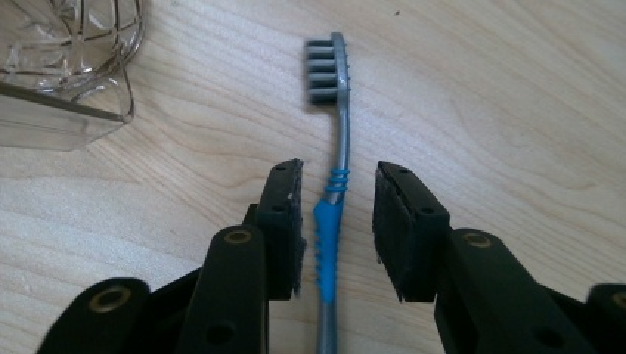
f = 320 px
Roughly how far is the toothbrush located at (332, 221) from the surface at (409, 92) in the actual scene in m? That's roughly 0.067 m.
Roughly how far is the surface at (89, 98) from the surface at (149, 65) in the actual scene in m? That's roughly 0.026 m.
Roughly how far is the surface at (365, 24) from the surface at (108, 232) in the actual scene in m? That's roughly 0.138 m.
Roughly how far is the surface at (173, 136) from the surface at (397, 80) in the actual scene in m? That's roughly 0.098 m.
